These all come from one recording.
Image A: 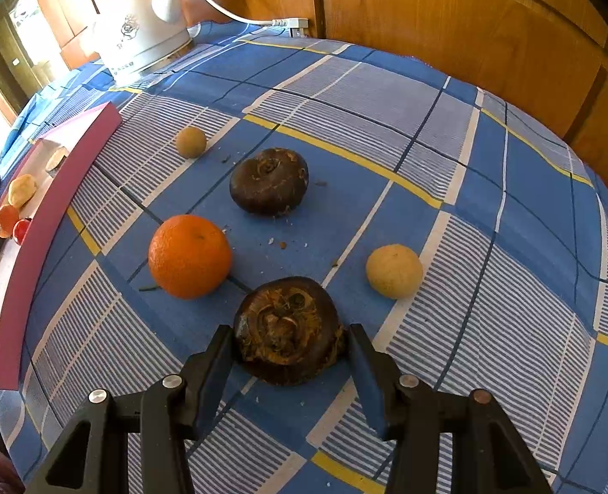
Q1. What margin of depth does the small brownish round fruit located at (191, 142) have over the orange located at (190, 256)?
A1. 6 cm

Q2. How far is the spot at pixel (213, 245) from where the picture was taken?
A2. 11 cm

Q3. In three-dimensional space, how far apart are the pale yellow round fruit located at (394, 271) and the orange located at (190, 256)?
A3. 9 cm

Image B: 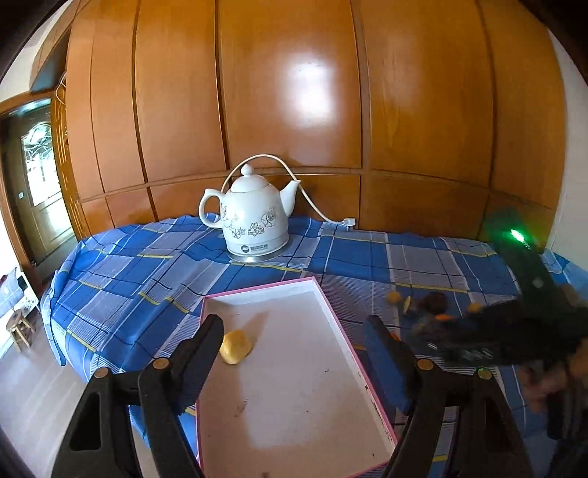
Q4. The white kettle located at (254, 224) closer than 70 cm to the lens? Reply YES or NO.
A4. YES

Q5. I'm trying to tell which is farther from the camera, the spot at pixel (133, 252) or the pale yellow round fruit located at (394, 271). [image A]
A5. the spot at pixel (133, 252)

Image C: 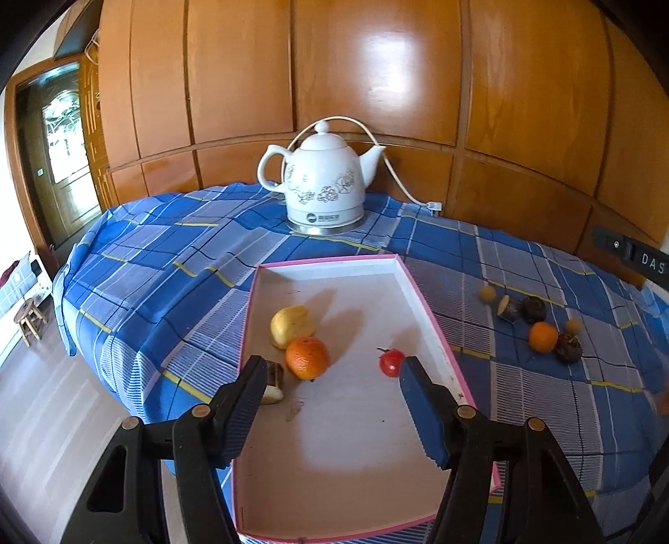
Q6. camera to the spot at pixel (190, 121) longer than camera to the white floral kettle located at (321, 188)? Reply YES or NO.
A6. YES

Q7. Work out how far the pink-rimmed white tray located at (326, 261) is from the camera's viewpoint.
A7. 33 cm

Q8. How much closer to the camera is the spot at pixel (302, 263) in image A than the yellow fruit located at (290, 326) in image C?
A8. 11 cm

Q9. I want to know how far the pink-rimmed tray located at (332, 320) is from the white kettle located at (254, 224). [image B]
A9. 24 cm

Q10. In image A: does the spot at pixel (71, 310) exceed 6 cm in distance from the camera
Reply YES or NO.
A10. YES

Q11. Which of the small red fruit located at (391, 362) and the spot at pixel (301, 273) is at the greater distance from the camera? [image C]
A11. the spot at pixel (301, 273)

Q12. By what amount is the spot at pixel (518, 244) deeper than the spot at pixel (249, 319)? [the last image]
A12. 18 cm

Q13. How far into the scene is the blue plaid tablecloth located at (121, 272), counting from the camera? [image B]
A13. 48 cm

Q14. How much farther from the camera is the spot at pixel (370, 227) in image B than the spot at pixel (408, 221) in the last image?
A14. 12 cm

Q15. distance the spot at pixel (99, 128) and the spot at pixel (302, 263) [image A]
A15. 24 cm

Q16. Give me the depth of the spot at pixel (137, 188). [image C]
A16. 85 cm

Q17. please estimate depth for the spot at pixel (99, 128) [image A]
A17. 18 cm

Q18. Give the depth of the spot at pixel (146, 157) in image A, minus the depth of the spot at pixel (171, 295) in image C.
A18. -14 cm

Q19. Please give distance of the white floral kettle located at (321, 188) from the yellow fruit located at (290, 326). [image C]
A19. 25 cm

